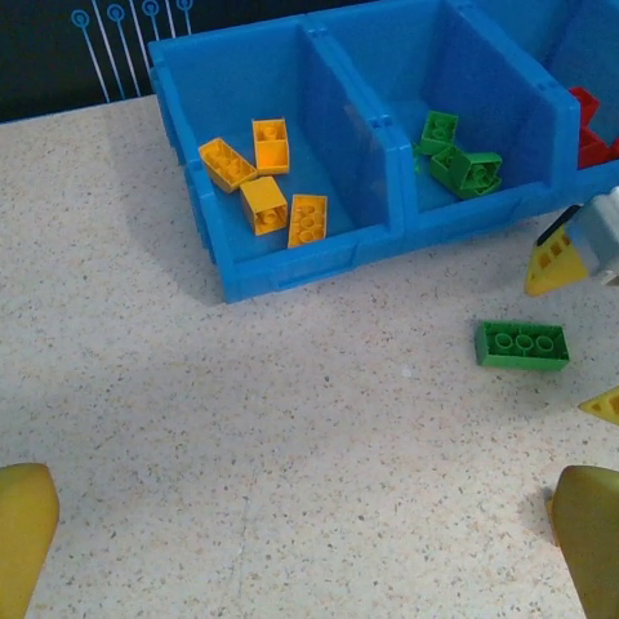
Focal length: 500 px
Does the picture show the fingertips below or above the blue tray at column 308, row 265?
Below.
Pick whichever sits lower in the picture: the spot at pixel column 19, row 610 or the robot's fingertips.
The spot at pixel column 19, row 610.
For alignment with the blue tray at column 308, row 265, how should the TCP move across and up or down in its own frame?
Right 0.004 meters, then down 0.077 meters.
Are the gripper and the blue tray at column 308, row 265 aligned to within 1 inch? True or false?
False.
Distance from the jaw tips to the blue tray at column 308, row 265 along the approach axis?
Approximately 0.303 meters.
